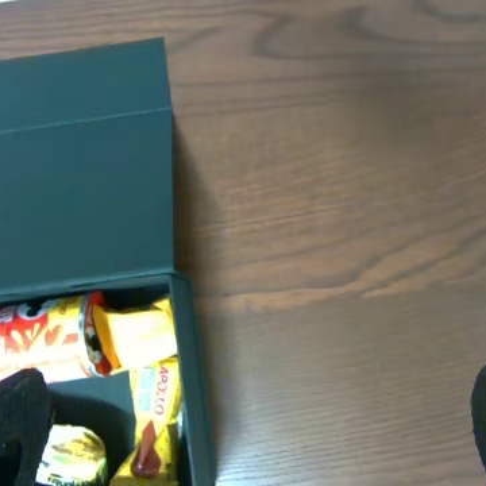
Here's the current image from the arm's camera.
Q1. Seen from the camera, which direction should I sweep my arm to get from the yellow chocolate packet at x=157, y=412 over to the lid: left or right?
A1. Left.

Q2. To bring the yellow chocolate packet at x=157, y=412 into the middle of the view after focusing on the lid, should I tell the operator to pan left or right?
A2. Right.

